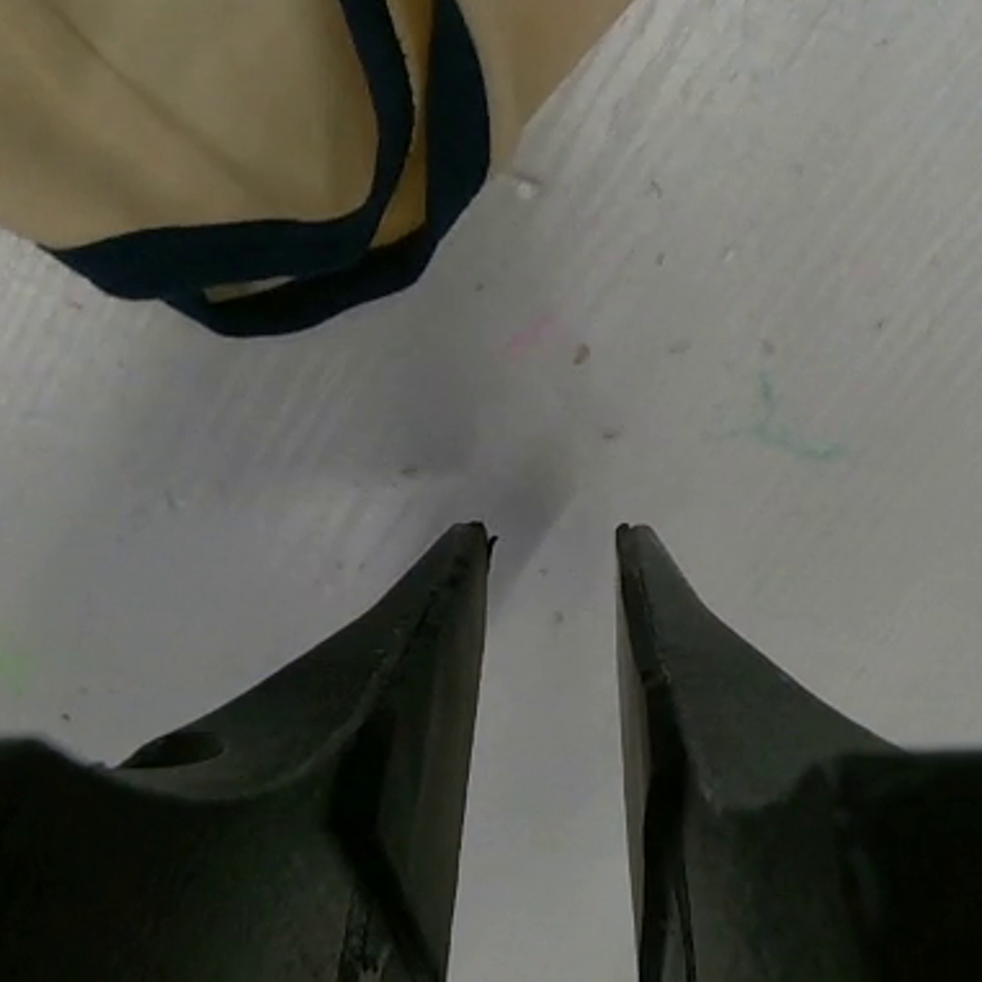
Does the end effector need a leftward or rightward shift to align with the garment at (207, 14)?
For the garment at (207, 14), it's left.

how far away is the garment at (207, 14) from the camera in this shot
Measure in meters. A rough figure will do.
About 0.13 metres from the camera.

